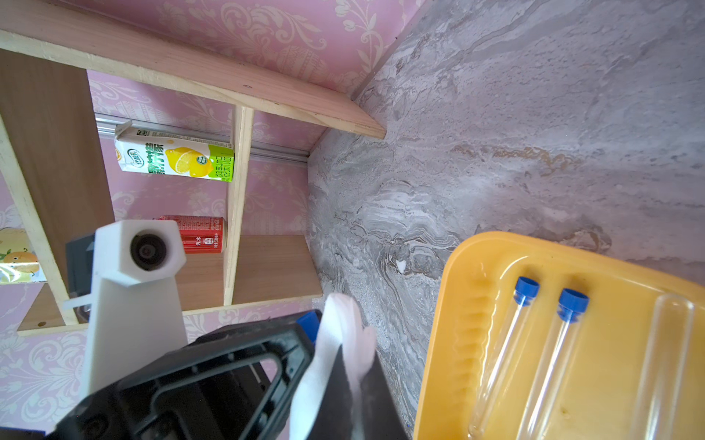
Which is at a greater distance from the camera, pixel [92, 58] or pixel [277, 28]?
Pixel [277, 28] is the farther one.

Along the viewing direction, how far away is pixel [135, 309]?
0.130 m, roughly.

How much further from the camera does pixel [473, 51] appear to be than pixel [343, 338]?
Roughly 0.182 m.

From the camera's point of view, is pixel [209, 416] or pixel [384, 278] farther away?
Pixel [384, 278] is deeper.

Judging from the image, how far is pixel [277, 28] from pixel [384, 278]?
0.406 m

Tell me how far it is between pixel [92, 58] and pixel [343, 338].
~0.332 m

